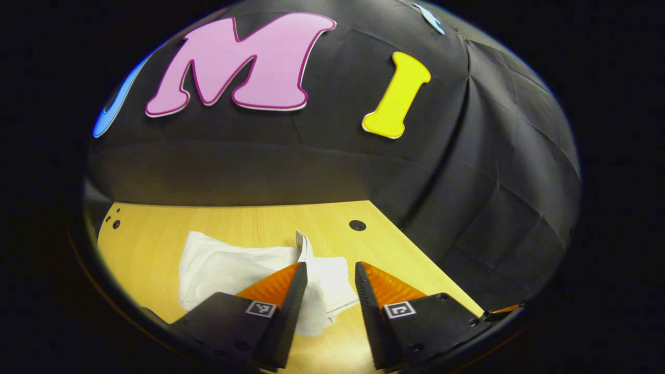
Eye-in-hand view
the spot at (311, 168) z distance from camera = 42.7 centimeters
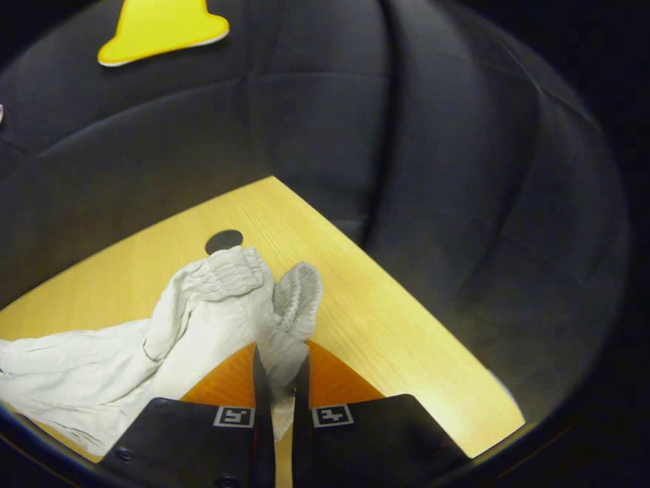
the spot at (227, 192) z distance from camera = 38.9 centimeters
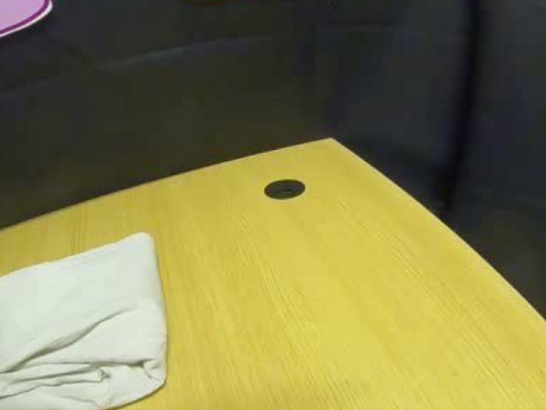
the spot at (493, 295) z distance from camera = 39.3 centimeters
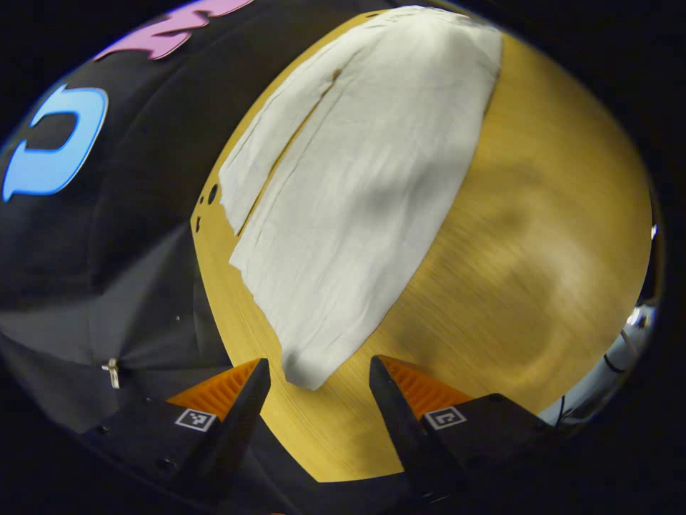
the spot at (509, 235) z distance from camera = 11.2 centimeters
